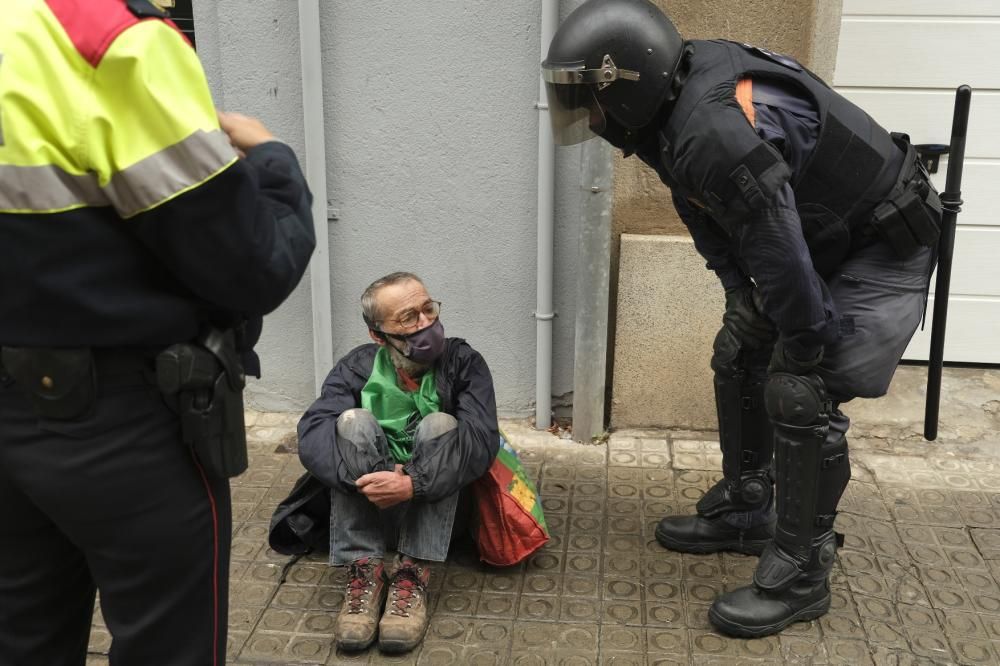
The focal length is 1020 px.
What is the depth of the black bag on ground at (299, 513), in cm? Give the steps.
Endpoints: (306, 471), (305, 555)
Actual span ≈ 27.8 cm
Apparent span = sqrt((306 - 305)^2 + (555 - 471)^2) = 84 px
Distance = focal length * actual span / apparent span = 1020 * 27.8 / 84 = 337.6 cm
